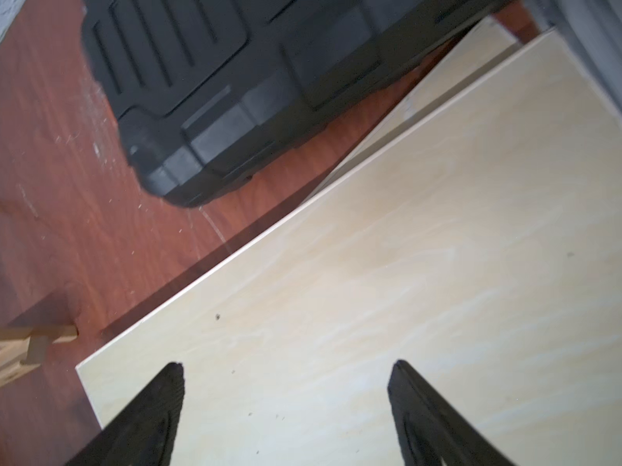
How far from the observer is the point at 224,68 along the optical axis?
129 millimetres

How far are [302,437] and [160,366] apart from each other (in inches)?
6.11

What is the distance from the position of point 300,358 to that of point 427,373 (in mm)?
91

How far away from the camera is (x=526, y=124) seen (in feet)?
0.526

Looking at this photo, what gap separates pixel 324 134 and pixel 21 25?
397 mm

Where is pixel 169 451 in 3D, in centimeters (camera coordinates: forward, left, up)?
(8.1, 4.5, -6.5)

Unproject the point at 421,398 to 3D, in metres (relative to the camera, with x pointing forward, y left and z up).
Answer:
(0.078, -0.031, -0.044)

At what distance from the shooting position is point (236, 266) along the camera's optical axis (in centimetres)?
22.2

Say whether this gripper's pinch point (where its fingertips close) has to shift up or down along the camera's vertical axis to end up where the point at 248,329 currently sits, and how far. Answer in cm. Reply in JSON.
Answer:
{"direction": "down", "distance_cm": 2.9}

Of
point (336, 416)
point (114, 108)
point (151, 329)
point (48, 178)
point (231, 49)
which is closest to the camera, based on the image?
point (231, 49)

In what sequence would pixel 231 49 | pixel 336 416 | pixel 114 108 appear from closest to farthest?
pixel 231 49 < pixel 114 108 < pixel 336 416

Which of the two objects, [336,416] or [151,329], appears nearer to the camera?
[336,416]

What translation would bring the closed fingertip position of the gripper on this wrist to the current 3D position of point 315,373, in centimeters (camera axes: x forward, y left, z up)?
(11.5, -1.0, -5.5)

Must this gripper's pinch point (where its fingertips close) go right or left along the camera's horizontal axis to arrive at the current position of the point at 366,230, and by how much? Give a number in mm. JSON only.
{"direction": "right", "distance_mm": 46}

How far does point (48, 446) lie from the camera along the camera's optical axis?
1.111 feet

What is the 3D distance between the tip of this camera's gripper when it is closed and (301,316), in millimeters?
114

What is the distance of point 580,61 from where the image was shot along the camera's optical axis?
5.96 inches

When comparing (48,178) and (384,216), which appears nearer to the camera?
(384,216)

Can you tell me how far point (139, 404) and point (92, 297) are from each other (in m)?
0.296

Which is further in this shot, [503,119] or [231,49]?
[503,119]

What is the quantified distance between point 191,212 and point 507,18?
0.253 m

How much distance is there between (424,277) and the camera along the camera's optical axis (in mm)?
181

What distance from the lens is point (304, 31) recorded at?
11.9 centimetres

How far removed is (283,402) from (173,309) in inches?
5.10

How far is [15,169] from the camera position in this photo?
0.988 ft

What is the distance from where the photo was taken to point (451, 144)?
17.1 cm

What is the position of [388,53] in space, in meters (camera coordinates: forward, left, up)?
(0.128, -0.037, 0.081)
